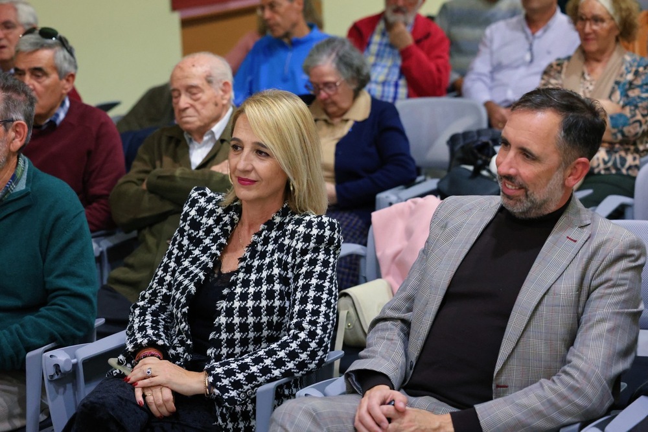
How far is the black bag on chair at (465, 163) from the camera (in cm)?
324.0
